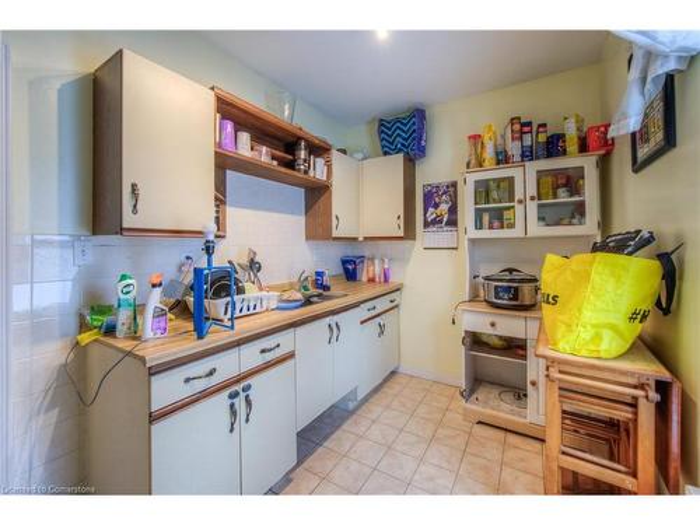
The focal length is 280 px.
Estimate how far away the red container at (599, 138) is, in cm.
174.3
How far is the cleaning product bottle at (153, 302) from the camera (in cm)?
109.4
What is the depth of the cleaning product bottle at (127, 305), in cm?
112.1
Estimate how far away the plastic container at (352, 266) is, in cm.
286.7
